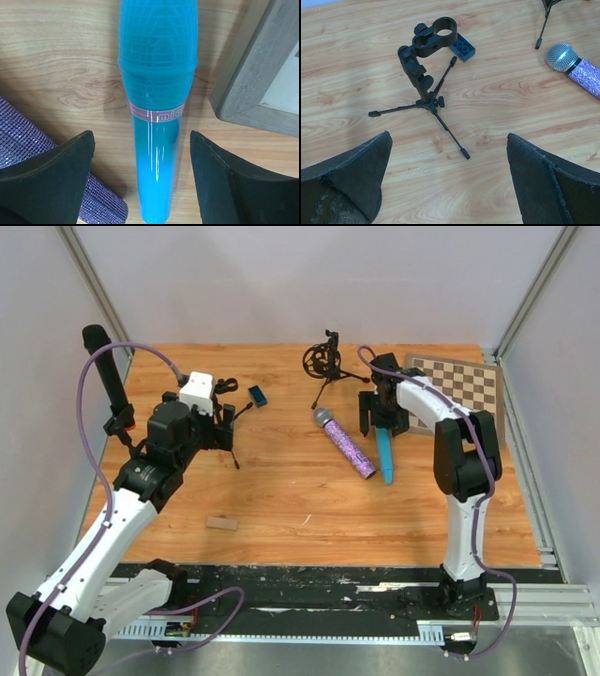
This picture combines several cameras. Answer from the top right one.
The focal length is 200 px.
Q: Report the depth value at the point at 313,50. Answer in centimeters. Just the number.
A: 47.4
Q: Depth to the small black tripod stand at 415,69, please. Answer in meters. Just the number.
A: 0.223
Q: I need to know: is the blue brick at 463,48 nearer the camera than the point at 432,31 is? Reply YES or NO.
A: NO
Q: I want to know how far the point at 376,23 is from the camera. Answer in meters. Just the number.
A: 0.487
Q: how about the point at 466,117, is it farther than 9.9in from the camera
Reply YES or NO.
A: YES
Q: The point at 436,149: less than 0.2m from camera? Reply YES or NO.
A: NO
